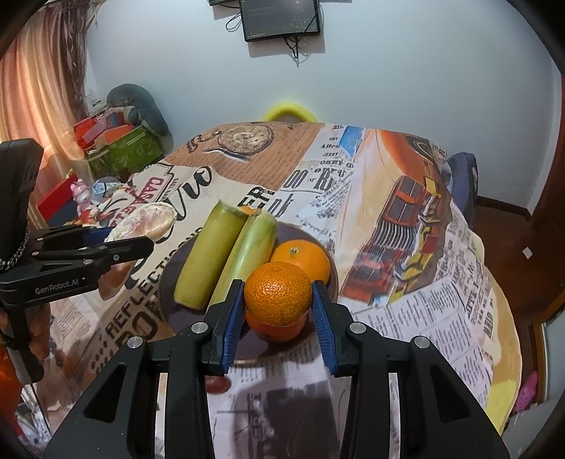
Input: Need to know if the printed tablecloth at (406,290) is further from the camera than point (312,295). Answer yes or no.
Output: Yes.
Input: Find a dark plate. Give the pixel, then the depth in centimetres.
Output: (170,311), 19.2 cm
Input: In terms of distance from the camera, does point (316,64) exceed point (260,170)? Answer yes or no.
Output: Yes.
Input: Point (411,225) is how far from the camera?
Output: 26.9 cm.
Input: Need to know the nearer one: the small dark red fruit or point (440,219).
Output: The small dark red fruit.
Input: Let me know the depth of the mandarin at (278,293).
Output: 10.1 cm.
